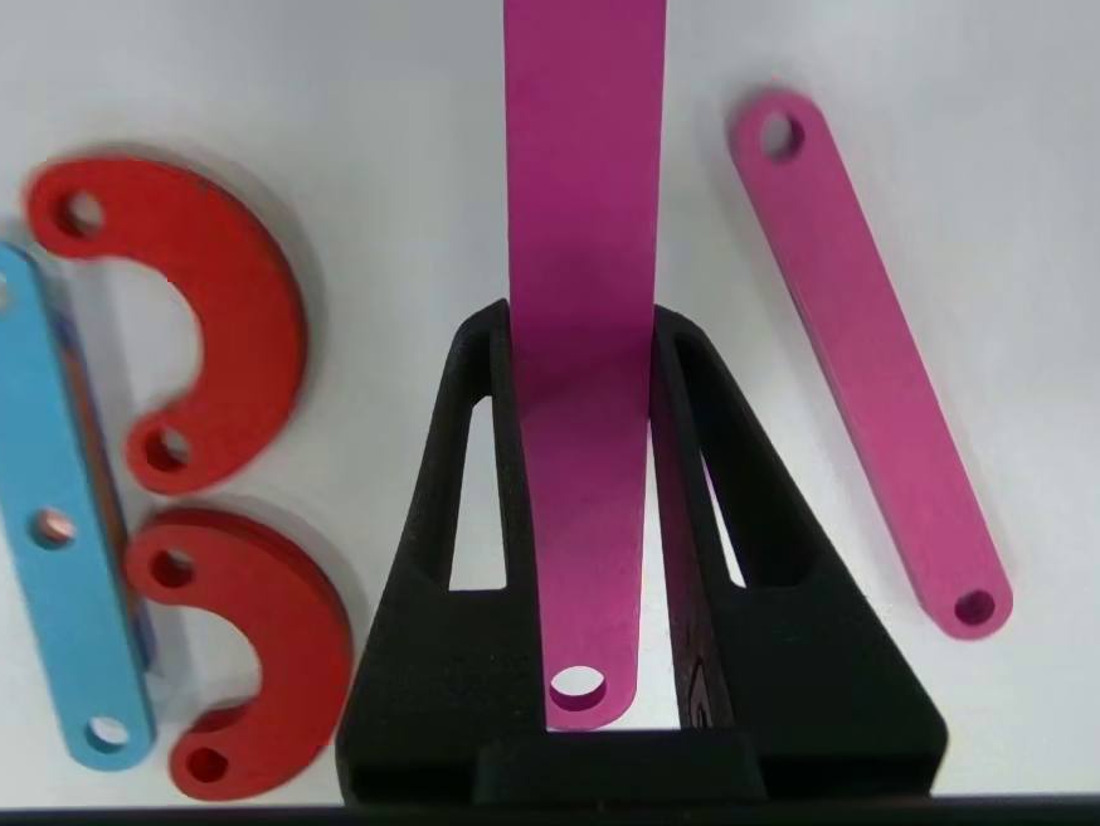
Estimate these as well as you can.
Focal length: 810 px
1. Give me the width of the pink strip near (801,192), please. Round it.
2 cm
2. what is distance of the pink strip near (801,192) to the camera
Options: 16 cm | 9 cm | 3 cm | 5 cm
16 cm
